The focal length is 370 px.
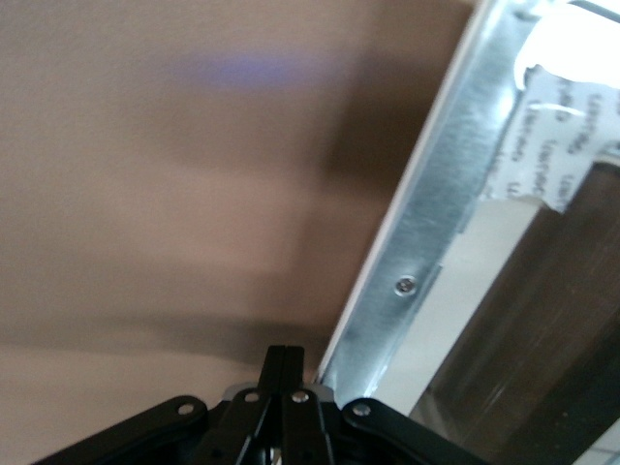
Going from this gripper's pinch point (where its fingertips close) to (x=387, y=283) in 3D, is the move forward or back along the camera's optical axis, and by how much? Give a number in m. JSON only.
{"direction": "back", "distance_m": 0.044}

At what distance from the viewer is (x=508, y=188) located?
0.103 meters

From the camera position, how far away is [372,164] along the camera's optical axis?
0.417 feet

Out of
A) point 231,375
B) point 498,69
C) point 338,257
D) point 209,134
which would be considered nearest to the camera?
point 498,69

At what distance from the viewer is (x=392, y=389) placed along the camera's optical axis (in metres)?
0.139

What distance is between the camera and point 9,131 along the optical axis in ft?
0.363

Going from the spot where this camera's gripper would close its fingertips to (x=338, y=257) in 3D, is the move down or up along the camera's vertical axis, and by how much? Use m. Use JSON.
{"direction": "up", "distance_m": 0.044}

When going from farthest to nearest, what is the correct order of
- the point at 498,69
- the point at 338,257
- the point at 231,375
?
the point at 231,375, the point at 338,257, the point at 498,69

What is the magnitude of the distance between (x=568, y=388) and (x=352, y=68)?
0.172 meters

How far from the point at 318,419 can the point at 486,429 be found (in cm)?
14.4

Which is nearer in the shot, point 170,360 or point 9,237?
point 9,237

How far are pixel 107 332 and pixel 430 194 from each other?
0.441 feet

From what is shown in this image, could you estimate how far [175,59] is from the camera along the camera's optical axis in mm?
106

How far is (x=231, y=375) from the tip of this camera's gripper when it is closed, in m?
0.032

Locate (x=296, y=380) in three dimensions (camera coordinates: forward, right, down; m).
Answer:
(0.120, -0.006, 0.048)

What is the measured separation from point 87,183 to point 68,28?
0.045 meters

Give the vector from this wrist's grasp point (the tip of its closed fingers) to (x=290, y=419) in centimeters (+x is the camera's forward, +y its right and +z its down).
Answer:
(-6.1, 0.4, -0.6)

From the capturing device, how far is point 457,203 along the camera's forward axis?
0.101m

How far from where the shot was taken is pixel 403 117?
121 millimetres

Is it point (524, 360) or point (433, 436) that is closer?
point (433, 436)

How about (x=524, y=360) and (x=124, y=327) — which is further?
(x=524, y=360)

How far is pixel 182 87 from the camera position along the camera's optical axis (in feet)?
0.361

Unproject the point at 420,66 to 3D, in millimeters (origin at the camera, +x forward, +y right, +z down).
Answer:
(114, 33, -51)

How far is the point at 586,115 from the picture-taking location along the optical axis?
9.8 centimetres

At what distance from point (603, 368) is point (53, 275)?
0.228m

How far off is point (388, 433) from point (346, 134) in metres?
0.087

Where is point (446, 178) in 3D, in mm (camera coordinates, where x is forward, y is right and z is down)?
(98, 35, -14)
